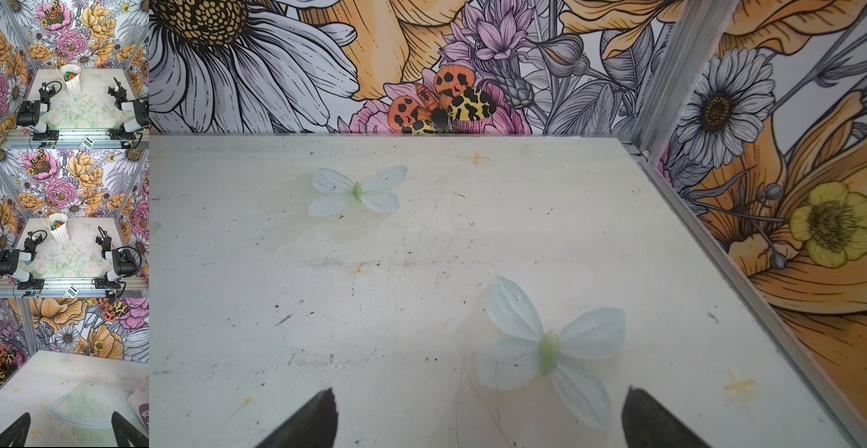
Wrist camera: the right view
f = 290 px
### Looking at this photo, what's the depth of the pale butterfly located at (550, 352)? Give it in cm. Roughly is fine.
Roughly 20 centimeters.

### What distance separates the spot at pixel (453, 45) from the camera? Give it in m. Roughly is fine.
Roughly 0.37 meters.

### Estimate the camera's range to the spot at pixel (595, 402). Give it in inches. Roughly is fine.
Roughly 7 inches.

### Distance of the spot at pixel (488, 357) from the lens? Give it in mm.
Roughly 190 millimeters.

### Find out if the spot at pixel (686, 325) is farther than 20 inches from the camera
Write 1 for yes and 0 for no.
0

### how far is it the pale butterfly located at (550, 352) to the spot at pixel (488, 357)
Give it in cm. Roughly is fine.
Roughly 4 centimeters.

